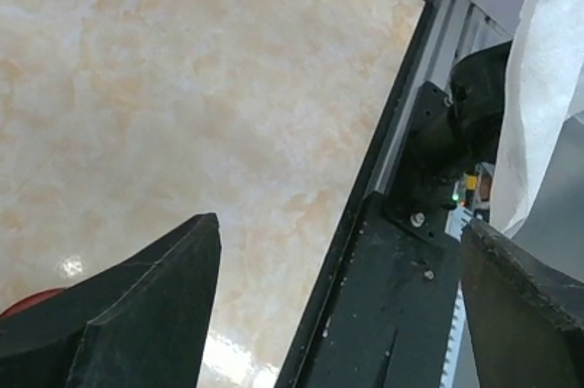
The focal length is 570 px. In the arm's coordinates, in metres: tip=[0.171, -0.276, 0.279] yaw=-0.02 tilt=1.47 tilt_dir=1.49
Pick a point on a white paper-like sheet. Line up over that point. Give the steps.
White paper-like sheet: pixel (561, 6)
Going straight down, the gripper lands at: (335, 232)
Offset right in the picture ≈ -0.002 m
Offset up in the picture ≈ 0.008 m
Picture right, in the arm's axes = (cos(yaw), sin(yaw)) = (cos(-0.02), sin(-0.02)) = (1.000, -0.020)
Picture up, in the arm's axes = (-sin(yaw), cos(yaw)) = (0.020, 1.000)
Move = offset right × picture right + offset up × picture up = -0.002 × (1.000, -0.020) + 0.008 × (0.020, 1.000) = (-0.002, 0.008) m
New position = tip + move = (0.171, -0.276) + (-0.002, 0.008) = (0.169, -0.268) m
Length of the move = √((-0.002)² + 0.008²) = 0.008 m
Already lined up (within 0.02 m)? 0.008 < 0.02, so yes
